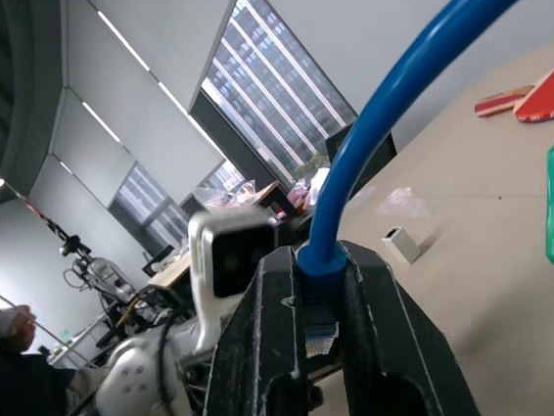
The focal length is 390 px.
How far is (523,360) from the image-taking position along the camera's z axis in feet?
0.690

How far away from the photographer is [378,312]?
0.066m

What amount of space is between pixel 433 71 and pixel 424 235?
0.392 metres

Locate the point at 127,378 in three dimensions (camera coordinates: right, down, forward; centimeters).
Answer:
(-11.5, 13.1, 29.2)

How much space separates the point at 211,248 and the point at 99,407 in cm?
18.5

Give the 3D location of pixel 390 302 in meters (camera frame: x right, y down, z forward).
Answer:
(0.020, 0.017, 0.068)

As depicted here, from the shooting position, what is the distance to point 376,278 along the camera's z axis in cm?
7.4

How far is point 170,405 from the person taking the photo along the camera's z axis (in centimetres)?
28.8

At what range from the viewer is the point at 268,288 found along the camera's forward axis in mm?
73

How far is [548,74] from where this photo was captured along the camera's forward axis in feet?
1.657

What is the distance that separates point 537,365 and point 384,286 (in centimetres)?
19.0

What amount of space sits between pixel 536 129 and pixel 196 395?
17.63 inches

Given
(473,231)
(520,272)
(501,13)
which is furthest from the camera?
(473,231)

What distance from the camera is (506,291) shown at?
0.854 feet

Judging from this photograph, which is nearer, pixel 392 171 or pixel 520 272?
pixel 520 272

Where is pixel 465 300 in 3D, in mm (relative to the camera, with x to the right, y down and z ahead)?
(140, 69, 283)

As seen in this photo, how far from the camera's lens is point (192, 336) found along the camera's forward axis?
0.280 m

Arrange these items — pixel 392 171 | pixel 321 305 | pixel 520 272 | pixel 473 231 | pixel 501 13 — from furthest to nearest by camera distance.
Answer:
1. pixel 392 171
2. pixel 473 231
3. pixel 520 272
4. pixel 321 305
5. pixel 501 13

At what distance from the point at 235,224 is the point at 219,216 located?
1.2 cm

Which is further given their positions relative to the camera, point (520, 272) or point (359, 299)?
point (520, 272)

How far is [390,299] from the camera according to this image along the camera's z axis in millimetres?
69

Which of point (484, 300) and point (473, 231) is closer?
point (484, 300)

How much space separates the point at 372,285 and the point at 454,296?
0.856 feet
